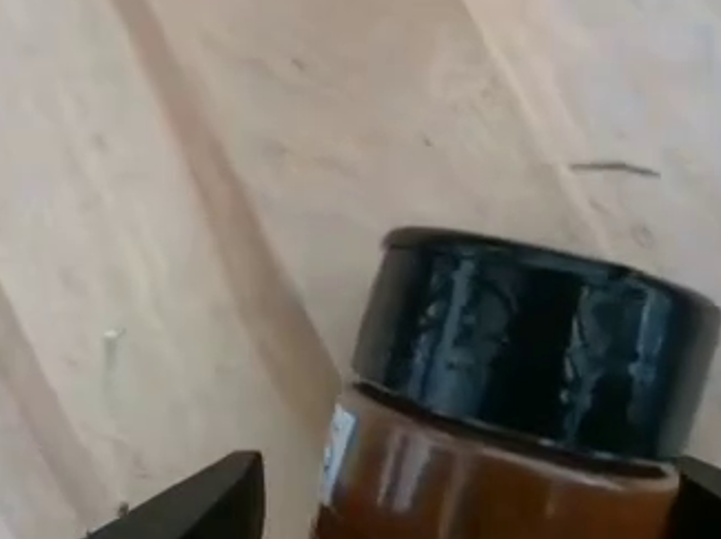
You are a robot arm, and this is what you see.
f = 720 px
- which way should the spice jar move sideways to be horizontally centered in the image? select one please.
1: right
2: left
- 2
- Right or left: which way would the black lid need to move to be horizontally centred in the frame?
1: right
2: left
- 2
